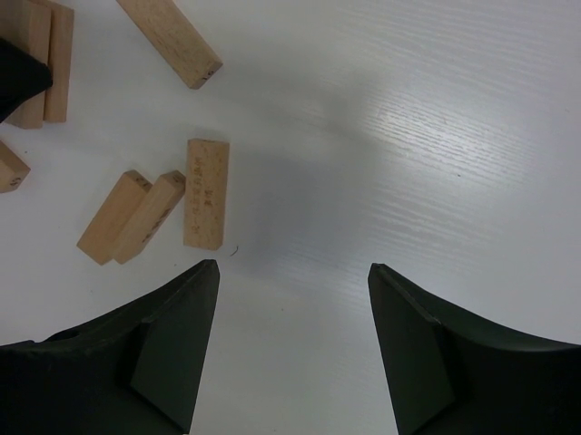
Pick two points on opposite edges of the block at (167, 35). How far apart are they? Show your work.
Physical size ≈ 2.6 cm
Endpoints: (155, 46), (187, 20)
Apparent size = √((187 − 155)² + (46 − 20)²) = 41 px
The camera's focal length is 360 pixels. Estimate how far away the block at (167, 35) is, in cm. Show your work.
Depth = focal length × physical size ÷ apparent size = 360 × 2.6 ÷ 41 = 22.8 cm
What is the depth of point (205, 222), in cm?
24.6
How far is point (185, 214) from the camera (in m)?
0.246
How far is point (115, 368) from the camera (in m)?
0.067
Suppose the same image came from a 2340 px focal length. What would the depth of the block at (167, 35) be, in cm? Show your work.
Depth = focal length × physical size ÷ apparent size = 2340 × 2.6 ÷ 41 = 148.4 cm
